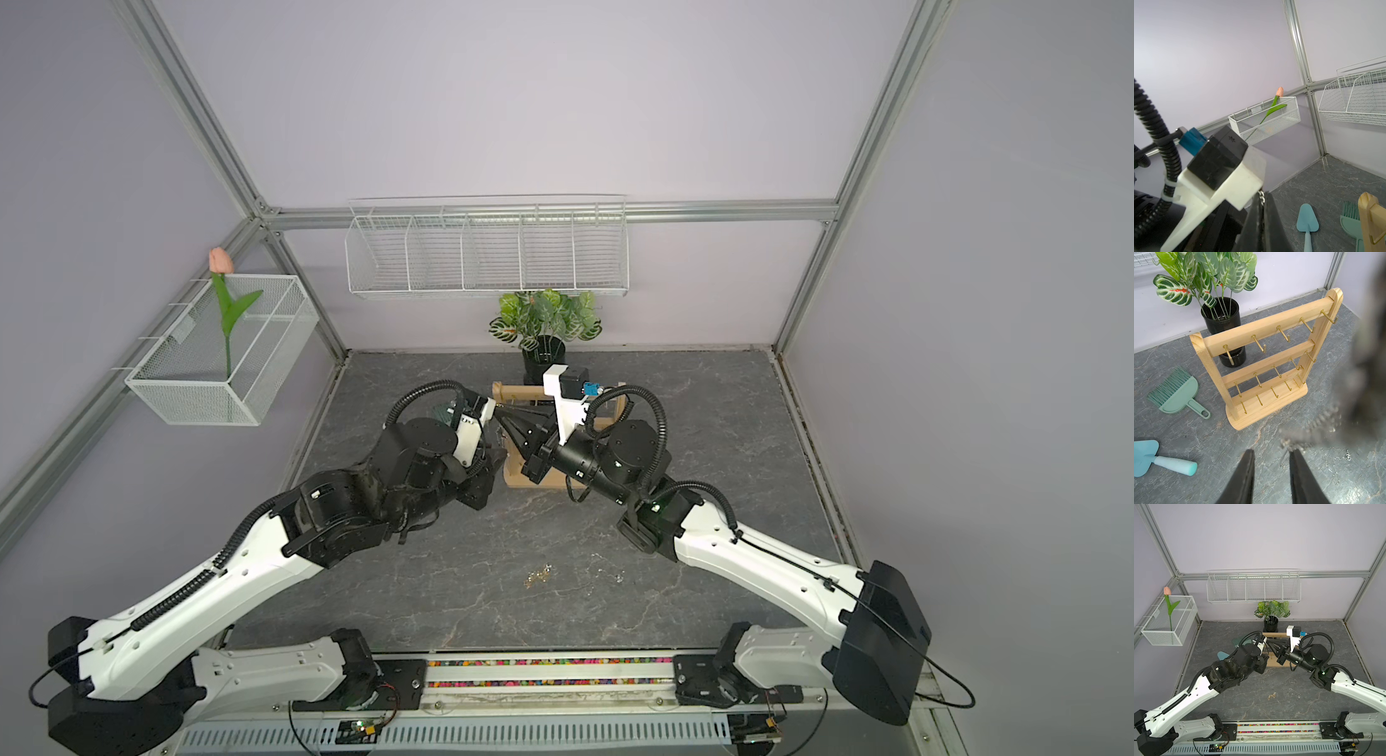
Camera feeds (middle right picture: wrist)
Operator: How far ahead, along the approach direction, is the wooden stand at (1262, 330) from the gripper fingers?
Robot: It's 140 mm.
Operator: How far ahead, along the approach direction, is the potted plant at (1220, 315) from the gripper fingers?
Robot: It's 356 mm.
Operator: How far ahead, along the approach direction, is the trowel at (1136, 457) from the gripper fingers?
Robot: It's 159 mm.
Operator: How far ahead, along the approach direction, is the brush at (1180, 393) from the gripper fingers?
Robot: It's 294 mm.
